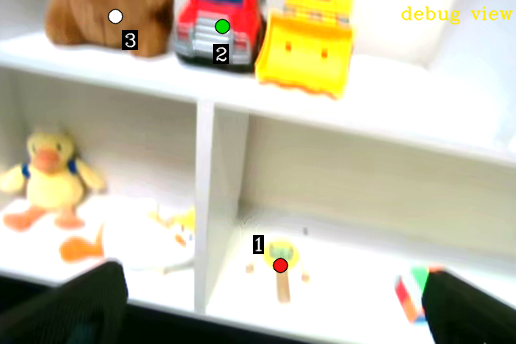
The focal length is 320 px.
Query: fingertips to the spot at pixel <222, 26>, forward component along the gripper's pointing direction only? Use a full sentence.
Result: Depth-wise, along the approach, the spot at pixel <222, 26> lies in front of the fingers by 21.9 centimeters.
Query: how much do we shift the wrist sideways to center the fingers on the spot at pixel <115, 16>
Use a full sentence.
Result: To be in line with the spot at pixel <115, 16>, the fingertips should slide 14.3 centimeters left.
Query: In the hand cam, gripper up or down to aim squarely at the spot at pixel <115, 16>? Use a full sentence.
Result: To point straight at the spot at pixel <115, 16>, the robot's hand shifts in its camera picture up.
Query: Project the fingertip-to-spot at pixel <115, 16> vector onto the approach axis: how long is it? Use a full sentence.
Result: The along-axis distance from the fingertips to the spot at pixel <115, 16> works out to 22.5 centimeters.
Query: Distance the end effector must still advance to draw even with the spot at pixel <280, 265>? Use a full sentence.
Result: The approach-axis offset between the TCP and the spot at pixel <280, 265> is 25.4 centimeters.
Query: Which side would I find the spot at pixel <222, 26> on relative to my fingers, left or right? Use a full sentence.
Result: The side of the gripper that the spot at pixel <222, 26> is on is the left.
